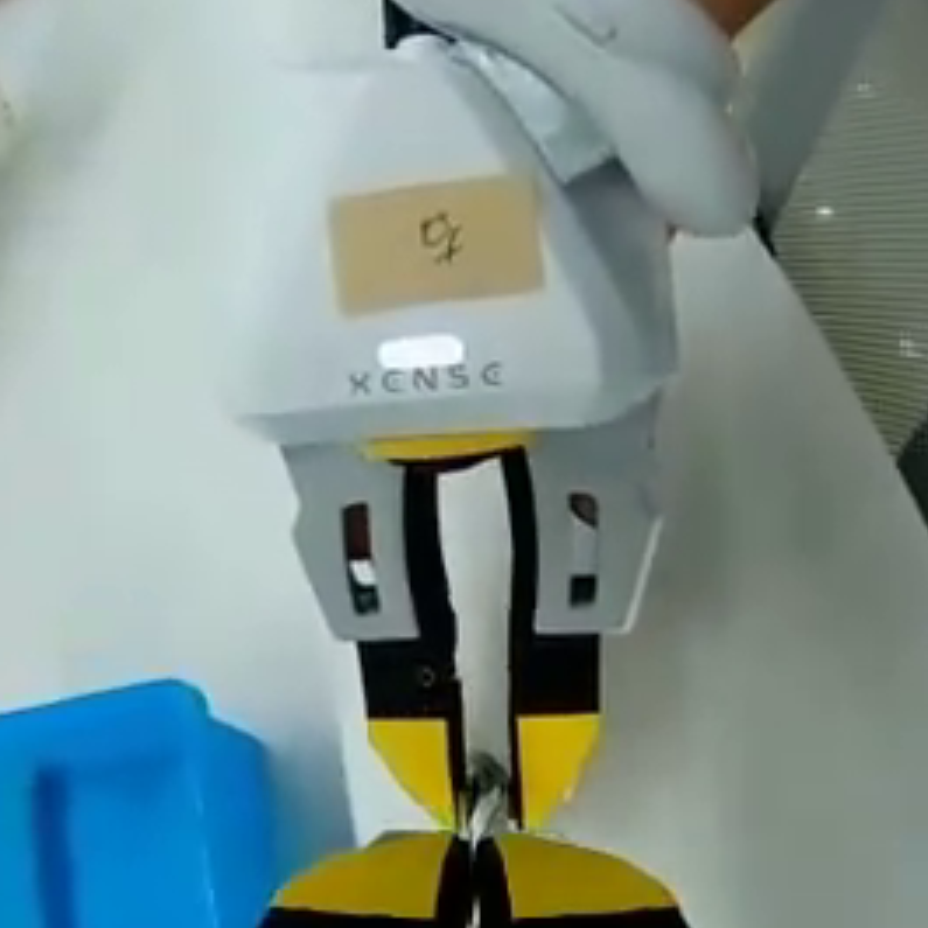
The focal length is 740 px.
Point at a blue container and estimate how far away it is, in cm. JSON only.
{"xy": [96, 821], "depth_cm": 23.4}
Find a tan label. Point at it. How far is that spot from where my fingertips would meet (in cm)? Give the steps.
Where the fingertips would meet: pixel (488, 846), depth ≈ 11.6 cm
Tan label: pixel (425, 243), depth ≈ 8.5 cm
Forward = object depth - fingertip depth = 8.5 - 11.6 = -3.1 cm
Right of the fingertips ≈ -0.9 cm
Down from the fingertips ≈ -8.9 cm
Distance = sqrt(forward^2 + right^2 + down^2) = sqrt((-3.1)^2 + (-0.9)^2 + (-8.9)^2) = 9.5 cm
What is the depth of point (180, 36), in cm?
55.9
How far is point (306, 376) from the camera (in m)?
0.087
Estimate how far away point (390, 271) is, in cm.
8.5
